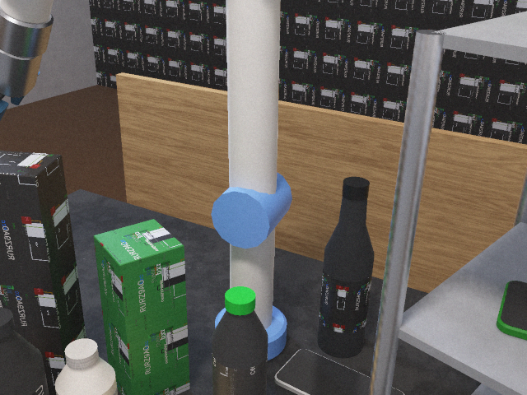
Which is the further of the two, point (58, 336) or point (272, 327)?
point (272, 327)

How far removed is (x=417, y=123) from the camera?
37.0cm

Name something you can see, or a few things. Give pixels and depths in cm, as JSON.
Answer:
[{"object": "bottle", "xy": [240, 347], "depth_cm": 57.1}]

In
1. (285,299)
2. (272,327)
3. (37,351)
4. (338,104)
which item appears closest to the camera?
(37,351)

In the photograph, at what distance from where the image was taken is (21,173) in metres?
0.535

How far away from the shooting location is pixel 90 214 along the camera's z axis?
42.48 inches

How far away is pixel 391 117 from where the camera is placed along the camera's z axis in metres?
3.523

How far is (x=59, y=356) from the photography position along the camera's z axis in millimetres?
620

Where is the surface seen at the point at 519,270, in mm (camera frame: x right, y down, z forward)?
(226, 64, 520)

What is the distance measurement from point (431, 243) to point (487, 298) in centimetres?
53.2

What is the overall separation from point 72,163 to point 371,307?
9.221 feet

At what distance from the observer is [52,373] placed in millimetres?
631

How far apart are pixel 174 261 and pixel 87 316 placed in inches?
10.66

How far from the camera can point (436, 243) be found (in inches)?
39.29

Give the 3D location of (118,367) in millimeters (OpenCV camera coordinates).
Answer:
(-163, 191, 662)

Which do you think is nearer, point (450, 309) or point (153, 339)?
point (450, 309)

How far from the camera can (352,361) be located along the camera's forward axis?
2.423ft

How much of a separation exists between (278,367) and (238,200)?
0.228 m
